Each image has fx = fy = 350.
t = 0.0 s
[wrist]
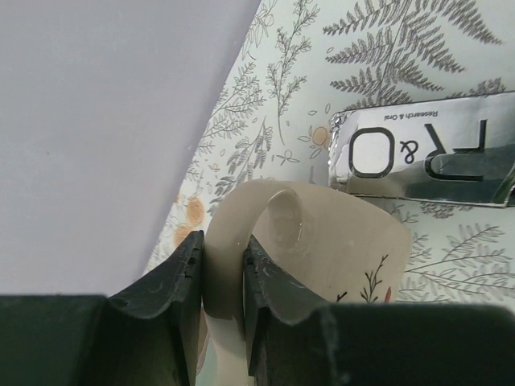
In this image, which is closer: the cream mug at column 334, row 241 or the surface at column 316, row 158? the cream mug at column 334, row 241
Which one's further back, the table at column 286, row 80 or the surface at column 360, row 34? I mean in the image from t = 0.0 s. the table at column 286, row 80
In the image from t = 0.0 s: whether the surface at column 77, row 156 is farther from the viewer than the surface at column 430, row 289 yes
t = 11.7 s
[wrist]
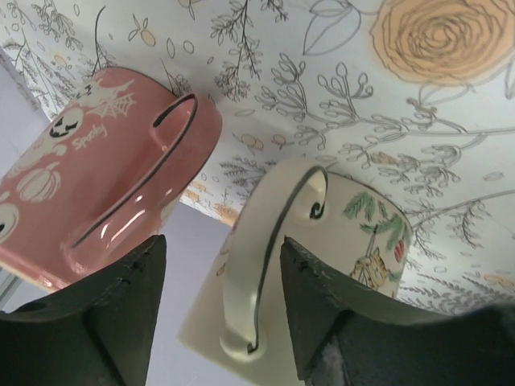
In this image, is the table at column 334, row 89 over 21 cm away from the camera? no
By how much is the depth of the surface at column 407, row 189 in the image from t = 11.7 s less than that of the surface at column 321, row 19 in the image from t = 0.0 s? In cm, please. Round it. 7 cm
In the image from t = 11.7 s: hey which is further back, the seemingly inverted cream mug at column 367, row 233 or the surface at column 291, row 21 the seemingly inverted cream mug at column 367, row 233
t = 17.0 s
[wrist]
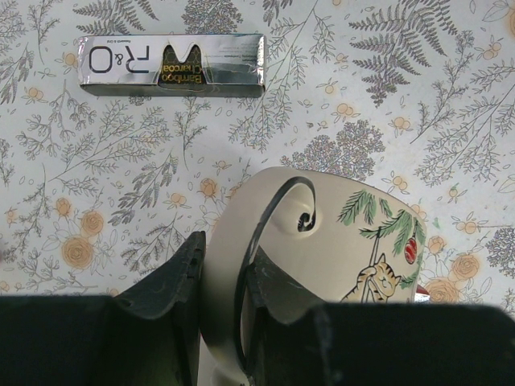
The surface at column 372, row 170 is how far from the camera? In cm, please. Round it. 38 cm
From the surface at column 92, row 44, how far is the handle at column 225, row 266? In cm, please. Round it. 31 cm
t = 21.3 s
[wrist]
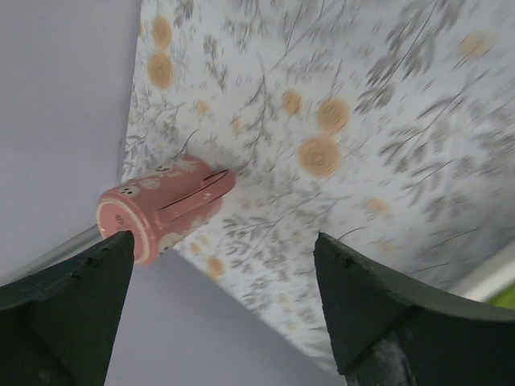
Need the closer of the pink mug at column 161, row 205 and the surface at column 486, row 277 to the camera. the surface at column 486, row 277
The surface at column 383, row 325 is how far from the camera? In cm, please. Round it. 9 cm
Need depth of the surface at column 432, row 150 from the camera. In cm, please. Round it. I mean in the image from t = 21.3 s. 28 cm
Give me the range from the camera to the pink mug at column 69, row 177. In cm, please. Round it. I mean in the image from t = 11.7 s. 16 cm
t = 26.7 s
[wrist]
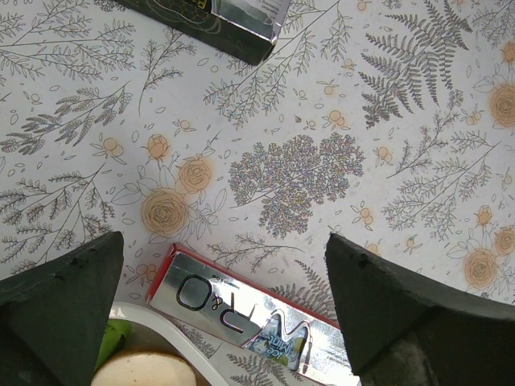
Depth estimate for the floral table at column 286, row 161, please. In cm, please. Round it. 32 cm
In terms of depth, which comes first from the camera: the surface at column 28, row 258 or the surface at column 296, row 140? the surface at column 28, row 258
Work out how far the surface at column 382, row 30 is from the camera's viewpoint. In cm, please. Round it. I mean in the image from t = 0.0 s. 22 cm
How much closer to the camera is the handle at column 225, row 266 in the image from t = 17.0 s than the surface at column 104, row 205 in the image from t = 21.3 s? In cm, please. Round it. 22 cm
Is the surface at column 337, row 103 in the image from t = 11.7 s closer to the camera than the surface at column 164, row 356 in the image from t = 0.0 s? no
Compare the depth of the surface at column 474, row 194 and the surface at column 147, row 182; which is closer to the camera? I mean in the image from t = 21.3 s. the surface at column 474, row 194
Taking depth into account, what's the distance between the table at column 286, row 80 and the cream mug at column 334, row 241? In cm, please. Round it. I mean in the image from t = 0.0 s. 15 cm
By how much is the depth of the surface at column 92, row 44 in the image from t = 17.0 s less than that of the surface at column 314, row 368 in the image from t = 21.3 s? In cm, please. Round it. 13 cm
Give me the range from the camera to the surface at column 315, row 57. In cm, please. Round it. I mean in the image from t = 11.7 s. 13 cm
